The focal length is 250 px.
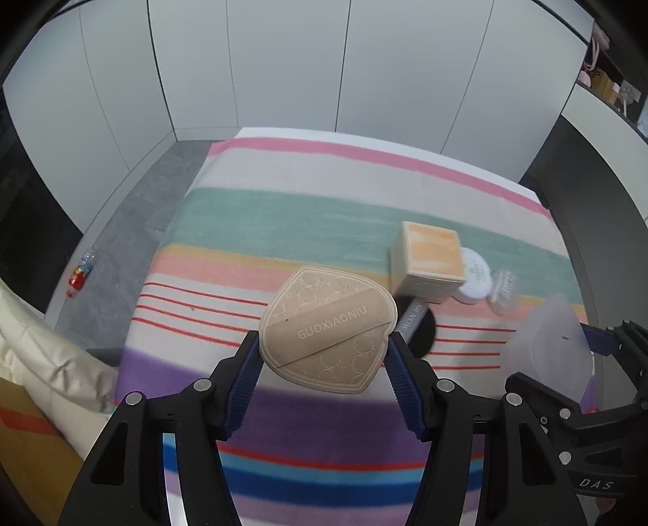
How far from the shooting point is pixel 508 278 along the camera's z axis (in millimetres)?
205

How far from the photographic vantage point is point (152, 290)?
0.19 metres

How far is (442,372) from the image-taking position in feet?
0.57

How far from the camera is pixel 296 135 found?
322 millimetres

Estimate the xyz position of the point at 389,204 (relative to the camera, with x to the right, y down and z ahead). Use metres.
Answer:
(0.074, -0.076, 0.260)

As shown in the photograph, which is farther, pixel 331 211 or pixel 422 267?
pixel 331 211

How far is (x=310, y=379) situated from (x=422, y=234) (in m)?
0.14

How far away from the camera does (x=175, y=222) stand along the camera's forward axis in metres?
0.23

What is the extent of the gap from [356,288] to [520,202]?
1.255 feet

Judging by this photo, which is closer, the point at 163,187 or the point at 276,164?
the point at 276,164

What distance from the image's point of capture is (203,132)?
1.05 meters

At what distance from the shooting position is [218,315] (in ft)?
0.61

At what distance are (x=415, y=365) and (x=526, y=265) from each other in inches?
10.72

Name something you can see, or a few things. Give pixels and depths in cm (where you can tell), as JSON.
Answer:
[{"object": "beige drop-shaped powder puff", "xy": [328, 328], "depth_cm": 11.5}, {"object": "striped cloth", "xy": [284, 211], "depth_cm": 24.4}, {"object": "small red bottle", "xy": [79, 275]}, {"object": "cream fabric", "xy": [41, 364]}]

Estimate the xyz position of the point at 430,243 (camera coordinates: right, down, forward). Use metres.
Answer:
(0.084, -0.023, 0.180)

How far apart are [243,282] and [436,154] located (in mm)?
341

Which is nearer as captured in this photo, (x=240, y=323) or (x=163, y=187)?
(x=240, y=323)

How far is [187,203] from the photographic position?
0.25 metres
